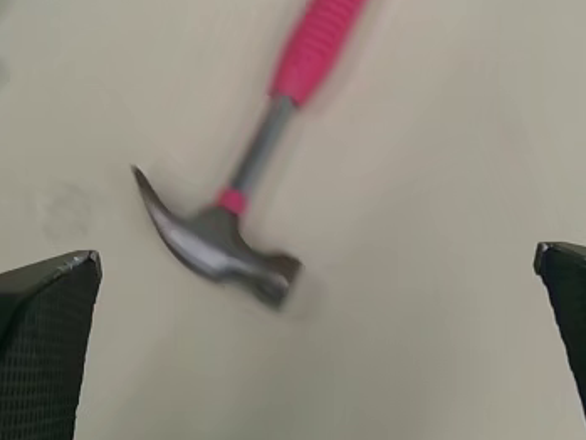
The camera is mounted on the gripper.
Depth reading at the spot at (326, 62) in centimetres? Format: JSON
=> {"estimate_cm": 25.9}
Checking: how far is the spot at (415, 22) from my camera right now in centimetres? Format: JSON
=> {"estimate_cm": 27.5}
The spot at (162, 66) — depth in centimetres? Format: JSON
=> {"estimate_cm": 27.1}
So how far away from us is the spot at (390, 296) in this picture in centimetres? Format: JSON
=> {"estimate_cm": 24.2}
